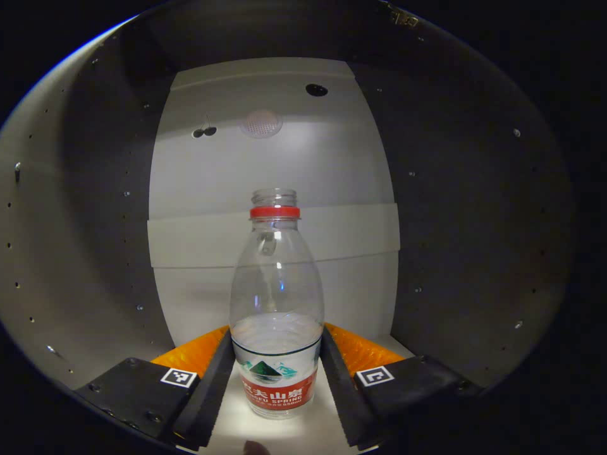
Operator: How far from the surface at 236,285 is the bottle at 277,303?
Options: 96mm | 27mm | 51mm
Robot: 27mm
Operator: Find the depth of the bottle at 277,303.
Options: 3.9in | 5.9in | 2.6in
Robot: 3.9in
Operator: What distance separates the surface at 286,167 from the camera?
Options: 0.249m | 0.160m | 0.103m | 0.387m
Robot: 0.249m
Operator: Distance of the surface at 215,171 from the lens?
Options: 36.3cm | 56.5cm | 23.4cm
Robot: 23.4cm
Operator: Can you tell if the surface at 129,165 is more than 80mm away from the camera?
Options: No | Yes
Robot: Yes
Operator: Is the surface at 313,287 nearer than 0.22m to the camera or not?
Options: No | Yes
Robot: Yes
